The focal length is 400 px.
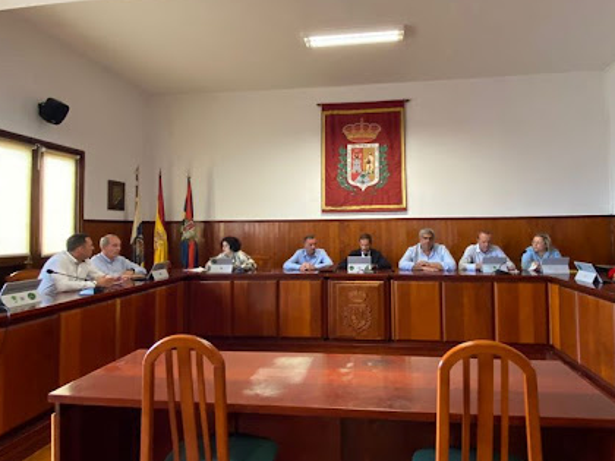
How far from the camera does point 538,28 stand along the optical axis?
12.1ft

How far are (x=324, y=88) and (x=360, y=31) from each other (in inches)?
67.7

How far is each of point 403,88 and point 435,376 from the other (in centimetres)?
464

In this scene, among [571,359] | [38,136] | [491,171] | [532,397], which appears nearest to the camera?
[532,397]

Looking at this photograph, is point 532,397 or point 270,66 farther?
point 270,66

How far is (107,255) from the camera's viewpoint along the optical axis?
13.0 feet

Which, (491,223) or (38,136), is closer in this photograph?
(38,136)

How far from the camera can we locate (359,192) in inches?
215

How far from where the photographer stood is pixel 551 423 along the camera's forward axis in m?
1.15

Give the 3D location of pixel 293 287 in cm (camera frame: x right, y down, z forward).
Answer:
(-12, 58, 416)

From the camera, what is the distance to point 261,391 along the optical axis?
1470 mm

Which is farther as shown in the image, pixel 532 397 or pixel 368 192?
pixel 368 192

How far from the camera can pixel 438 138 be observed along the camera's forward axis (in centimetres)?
525

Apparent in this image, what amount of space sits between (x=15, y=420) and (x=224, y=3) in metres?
3.27

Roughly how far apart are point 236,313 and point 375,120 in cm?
311

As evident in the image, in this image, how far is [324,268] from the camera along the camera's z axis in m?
4.43

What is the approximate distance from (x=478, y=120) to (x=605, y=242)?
7.49 ft

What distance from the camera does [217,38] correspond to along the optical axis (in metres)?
4.12

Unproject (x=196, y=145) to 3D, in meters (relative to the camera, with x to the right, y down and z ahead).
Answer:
(-1.56, -1.24, 5.92)

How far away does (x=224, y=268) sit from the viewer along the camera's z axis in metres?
4.44

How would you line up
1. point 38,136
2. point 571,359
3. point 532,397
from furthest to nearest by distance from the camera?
1. point 38,136
2. point 571,359
3. point 532,397

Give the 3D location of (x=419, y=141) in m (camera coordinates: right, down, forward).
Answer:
(1.55, -1.23, 5.30)

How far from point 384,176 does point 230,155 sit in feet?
7.26
